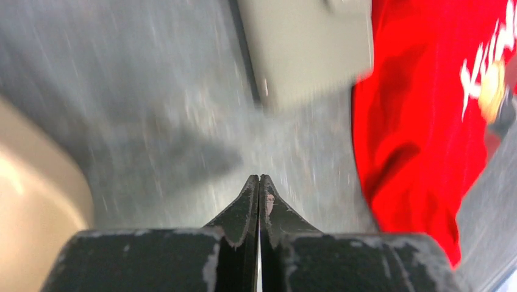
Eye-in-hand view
forward TCP travel left to the red shirt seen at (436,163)	2.9 inches
the red shirt left/right from fingers	right by 7.1 inches
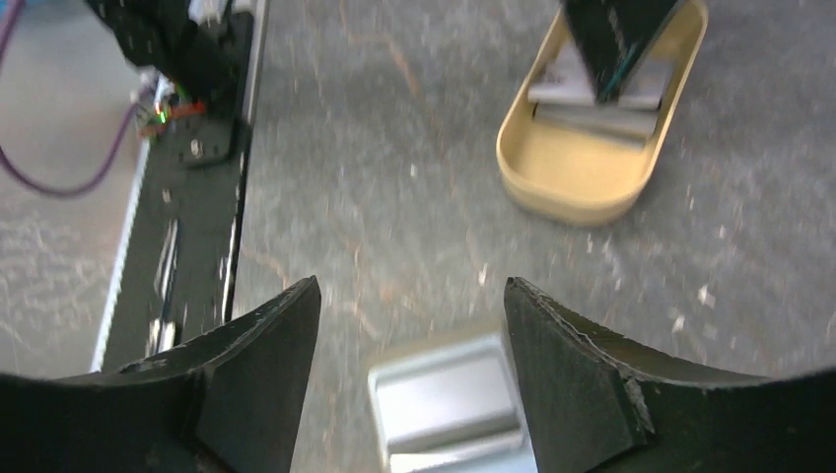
forward TCP travel left to the beige tray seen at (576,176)	6.1 inches
the beige tray left/right from fingers	right by 4.8 inches
